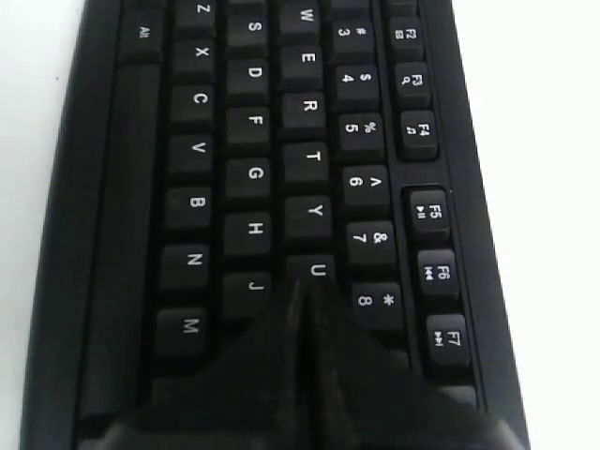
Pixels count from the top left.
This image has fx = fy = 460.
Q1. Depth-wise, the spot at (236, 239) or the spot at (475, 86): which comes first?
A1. the spot at (236, 239)

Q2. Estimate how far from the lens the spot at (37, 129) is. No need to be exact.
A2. 181 mm

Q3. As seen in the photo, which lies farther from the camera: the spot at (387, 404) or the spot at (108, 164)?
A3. the spot at (108, 164)

